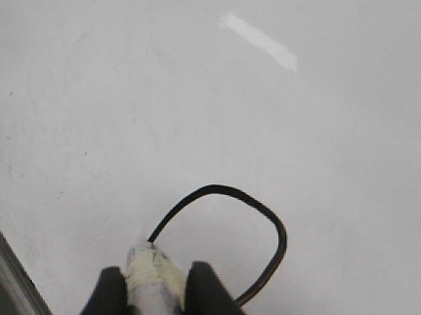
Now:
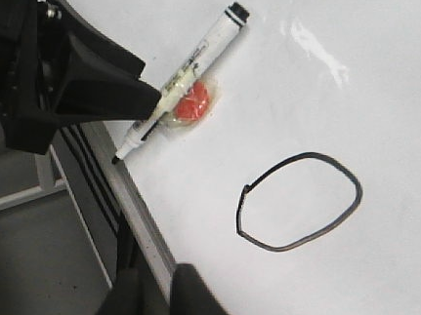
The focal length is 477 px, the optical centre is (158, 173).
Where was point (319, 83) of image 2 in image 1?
[201, 93]
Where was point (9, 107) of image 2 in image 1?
moved
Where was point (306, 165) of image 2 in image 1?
[206, 207]
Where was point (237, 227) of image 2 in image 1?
hidden
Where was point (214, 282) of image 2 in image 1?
out of view
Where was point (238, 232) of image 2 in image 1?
hidden
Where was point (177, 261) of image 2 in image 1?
out of view
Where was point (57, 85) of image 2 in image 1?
out of view
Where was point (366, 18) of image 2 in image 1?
out of view
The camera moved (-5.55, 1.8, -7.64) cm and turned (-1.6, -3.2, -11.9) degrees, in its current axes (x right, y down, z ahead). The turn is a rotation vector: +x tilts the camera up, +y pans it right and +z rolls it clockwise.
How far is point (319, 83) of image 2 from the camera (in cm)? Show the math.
Same point in image 1: (201, 93)
Lens distortion: small
Without the rotation = (201, 93) rotated by (1.6, 3.2, 11.9) degrees = (245, 92)
Shift in x = 245 - 319 = -74 px
Pixels from centre = 245 - 158 = 87 px
Depth = (focal length * move right - pixels from centre * move ahead) / shift = (477 * (-5.55) - 87 * (-7.64)) / (-74) = (-2647.35 - (-664.68)) / (-74) = -1982.67 / (-74) = 26.8 cm
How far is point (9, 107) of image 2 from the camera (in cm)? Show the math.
Same point in image 1: it moved, so can't triangulate
Estimated depth: about 22.3 cm
